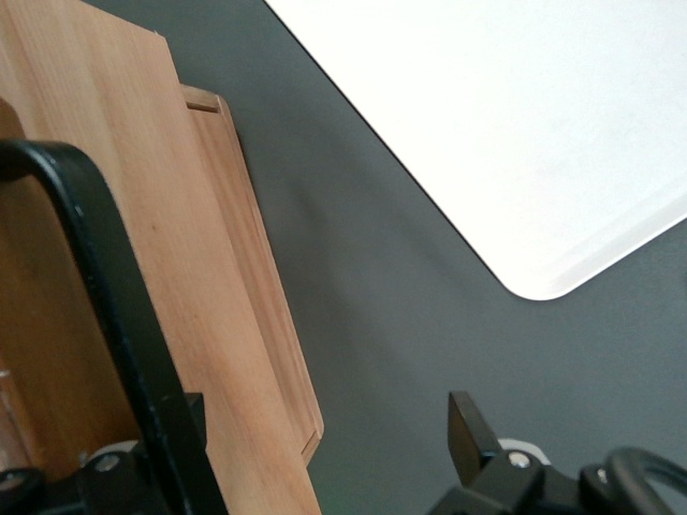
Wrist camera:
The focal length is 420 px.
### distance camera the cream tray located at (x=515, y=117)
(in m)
About 0.309 meters.

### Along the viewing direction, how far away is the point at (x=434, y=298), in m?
About 0.359 meters.

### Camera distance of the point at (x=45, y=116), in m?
About 0.136 meters.

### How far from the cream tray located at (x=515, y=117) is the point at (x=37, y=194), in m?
About 0.300 meters.

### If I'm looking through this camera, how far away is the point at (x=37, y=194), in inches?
About 4.9 inches.

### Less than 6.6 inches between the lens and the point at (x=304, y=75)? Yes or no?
No.

